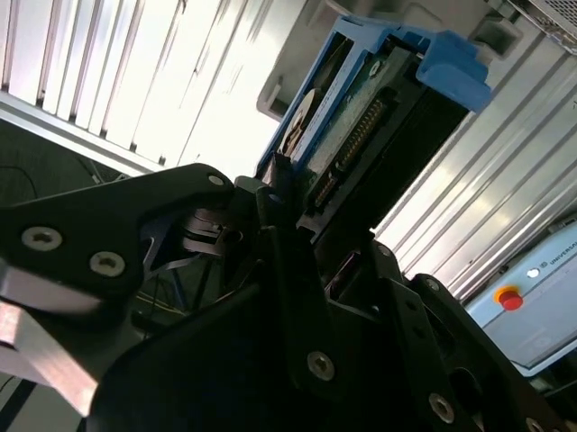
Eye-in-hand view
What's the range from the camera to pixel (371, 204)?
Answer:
About 118 mm.
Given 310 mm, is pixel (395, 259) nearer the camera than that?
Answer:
Yes.
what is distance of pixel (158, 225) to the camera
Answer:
About 91 mm.
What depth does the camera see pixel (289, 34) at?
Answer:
About 392 mm.
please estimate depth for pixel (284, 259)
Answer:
About 88 mm.
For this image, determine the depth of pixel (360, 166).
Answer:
About 113 mm.
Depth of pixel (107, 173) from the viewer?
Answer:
About 1387 mm.
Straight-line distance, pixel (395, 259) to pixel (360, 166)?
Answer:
About 37 mm.
